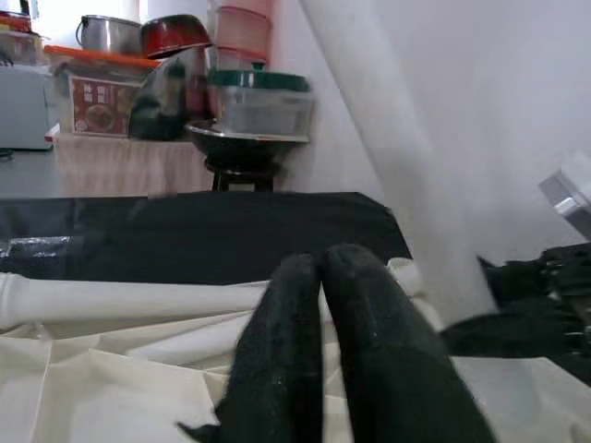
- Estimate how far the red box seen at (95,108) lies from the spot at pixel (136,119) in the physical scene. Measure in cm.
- 12.2 cm
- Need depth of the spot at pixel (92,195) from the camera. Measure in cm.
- 126.9 cm
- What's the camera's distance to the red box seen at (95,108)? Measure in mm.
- 1193 mm
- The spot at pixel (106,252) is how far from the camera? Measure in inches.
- 19.7 in
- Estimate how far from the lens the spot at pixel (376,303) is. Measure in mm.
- 68 mm
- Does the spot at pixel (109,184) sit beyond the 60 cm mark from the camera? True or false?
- true
